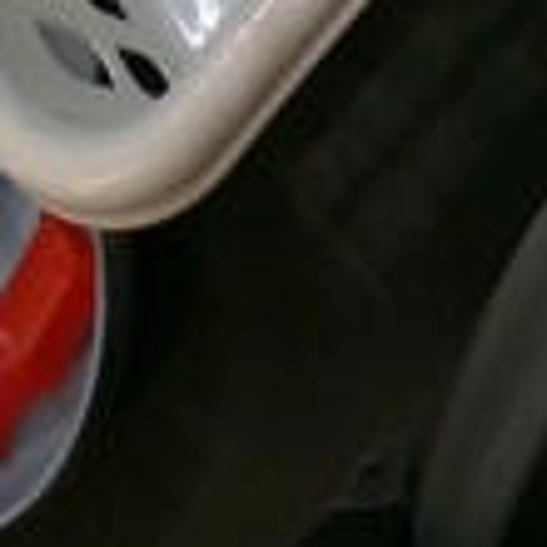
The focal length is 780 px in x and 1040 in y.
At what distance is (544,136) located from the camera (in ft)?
0.840

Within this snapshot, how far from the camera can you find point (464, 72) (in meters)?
0.264

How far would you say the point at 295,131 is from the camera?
0.280m

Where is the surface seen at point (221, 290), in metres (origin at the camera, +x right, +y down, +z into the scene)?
(-0.018, 0.005, 0.287)

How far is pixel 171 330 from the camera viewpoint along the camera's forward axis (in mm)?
292

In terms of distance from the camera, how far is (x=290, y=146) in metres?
0.280

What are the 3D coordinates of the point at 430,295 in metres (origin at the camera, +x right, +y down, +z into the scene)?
(0.054, 0.006, 0.266)

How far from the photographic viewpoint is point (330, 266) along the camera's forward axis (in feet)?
0.905

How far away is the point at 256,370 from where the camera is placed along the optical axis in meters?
0.283

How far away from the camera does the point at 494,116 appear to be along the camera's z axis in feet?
0.856

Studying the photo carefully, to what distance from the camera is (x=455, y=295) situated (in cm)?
26.3
